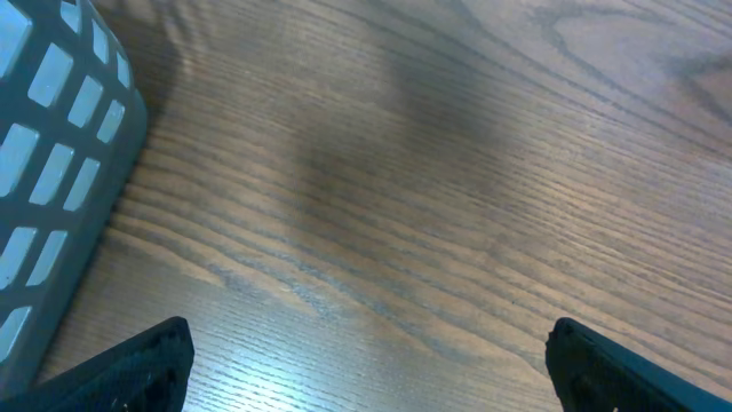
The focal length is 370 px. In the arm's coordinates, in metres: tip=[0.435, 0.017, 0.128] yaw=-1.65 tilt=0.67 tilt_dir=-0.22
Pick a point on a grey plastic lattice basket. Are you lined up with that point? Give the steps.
Grey plastic lattice basket: pixel (72, 107)
Where the gripper would land if it went straight down: (342, 305)
Gap right in the image ≈ -0.119 m
Gap up in the image ≈ 0.086 m
Image right, in the arm's axes = (cos(yaw), sin(yaw)) = (cos(-1.65), sin(-1.65)) = (-0.079, -0.997)
Image up, in the arm's axes = (-sin(yaw), cos(yaw)) = (0.997, -0.079)
Move = gap right × image right + gap up × image up = -0.119 × (-0.079, -0.997) + 0.086 × (0.997, -0.079) = (0.095, 0.112) m
Target = tip + move = (0.435, 0.017) + (0.095, 0.112) = (0.530, 0.129) m
Distance to move = √(0.095² + 0.112²) = 0.147 m
Lined up (within 0.02 m)? 0.147 ≥ 0.02, so no
